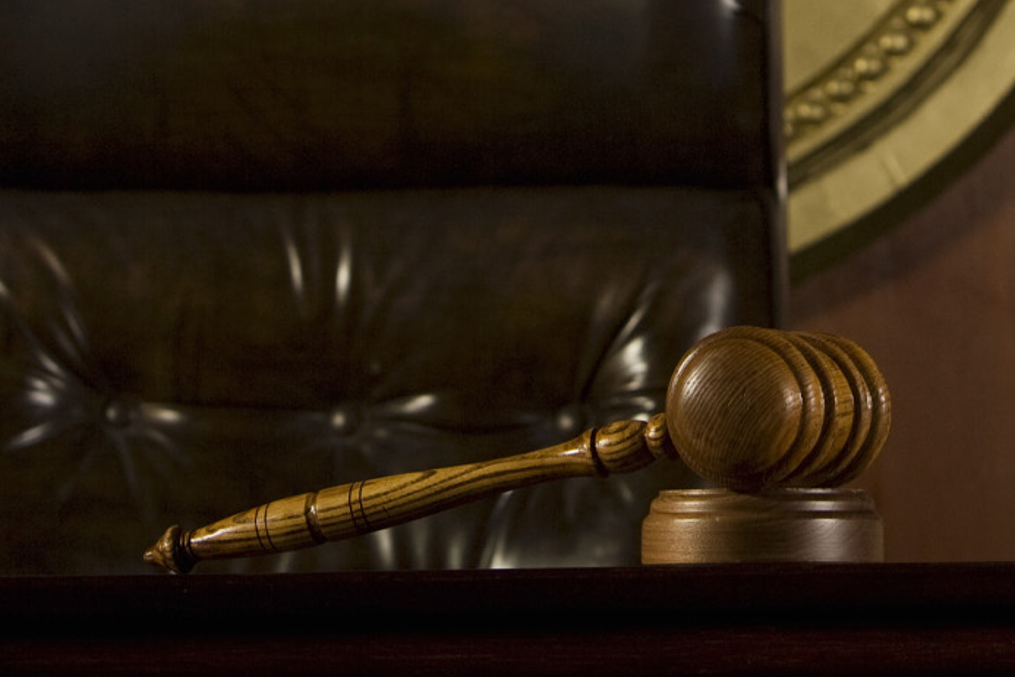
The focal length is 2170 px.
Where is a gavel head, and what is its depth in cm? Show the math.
Position in the image: (776, 409)
Endpoints: (671, 406), (891, 412)
Apparent span = √((891 - 671)² + (412 - 406)²) = 220 px
Real span ≈ 7.4 cm
Distance = focal length · real span / apparent span = 2170 · 7.4 / 220 = 73.0 cm
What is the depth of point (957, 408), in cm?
176.3
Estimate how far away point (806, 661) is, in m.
0.553
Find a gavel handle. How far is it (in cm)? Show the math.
Position in the image: (404, 497)
Endpoints: (141, 556), (662, 438)
Apparent span = √((662 - 141)² + (556 - 438)²) = 534 px
Real span ≈ 19.2 cm
Distance = focal length · real span / apparent span = 2170 · 19.2 / 534 = 78.0 cm
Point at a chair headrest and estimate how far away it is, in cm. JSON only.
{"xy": [352, 25], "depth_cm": 129.5}
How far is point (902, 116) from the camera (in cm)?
171.6
